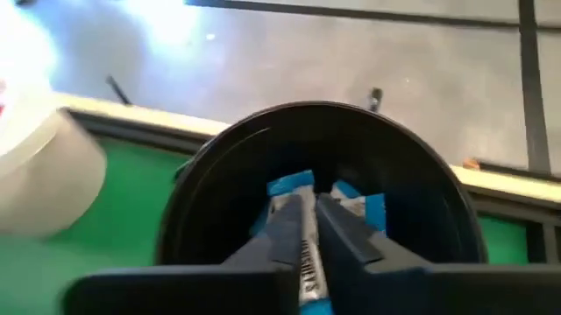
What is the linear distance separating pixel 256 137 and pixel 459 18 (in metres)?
1.750

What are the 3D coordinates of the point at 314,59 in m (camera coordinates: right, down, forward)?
(0.147, -0.508, 1.466)

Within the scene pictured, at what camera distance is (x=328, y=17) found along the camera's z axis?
159.0 centimetres

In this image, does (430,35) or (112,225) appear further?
(430,35)

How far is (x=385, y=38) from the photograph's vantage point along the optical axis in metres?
1.469

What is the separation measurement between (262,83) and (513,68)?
3.849 feet

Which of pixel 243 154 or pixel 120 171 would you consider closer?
pixel 243 154

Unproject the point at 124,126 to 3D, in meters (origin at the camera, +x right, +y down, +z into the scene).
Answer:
(-0.171, -0.033, 0.299)

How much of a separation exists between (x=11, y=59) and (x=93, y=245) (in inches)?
6.49

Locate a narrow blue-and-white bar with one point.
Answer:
[306,262]

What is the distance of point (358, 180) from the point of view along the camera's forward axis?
0.673 feet

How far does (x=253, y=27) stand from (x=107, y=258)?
160.8 centimetres

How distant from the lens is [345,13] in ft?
5.218

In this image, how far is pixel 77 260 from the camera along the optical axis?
257mm

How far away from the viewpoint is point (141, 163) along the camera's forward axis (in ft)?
0.966

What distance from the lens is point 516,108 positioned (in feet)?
3.971

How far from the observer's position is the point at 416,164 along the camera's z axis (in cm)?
15.1

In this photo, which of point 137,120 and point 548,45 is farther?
point 548,45
